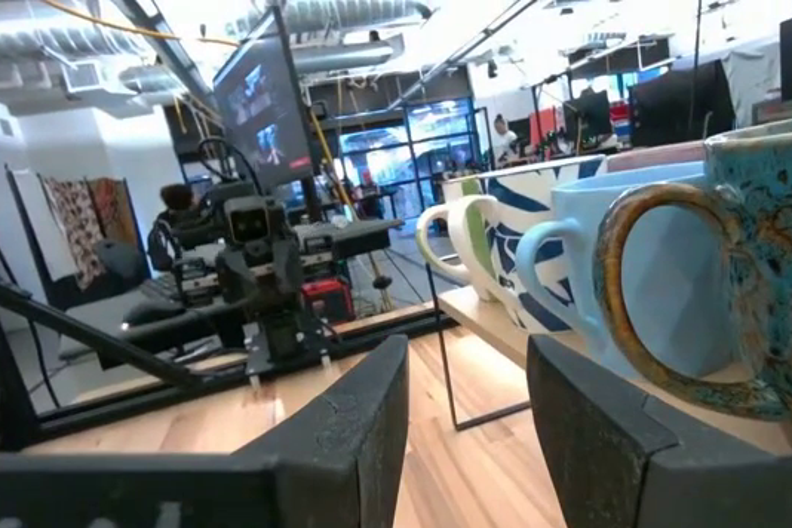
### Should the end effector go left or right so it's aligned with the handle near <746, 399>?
right

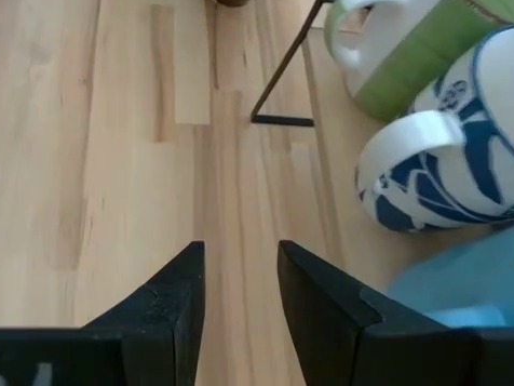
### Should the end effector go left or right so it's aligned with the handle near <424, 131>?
right

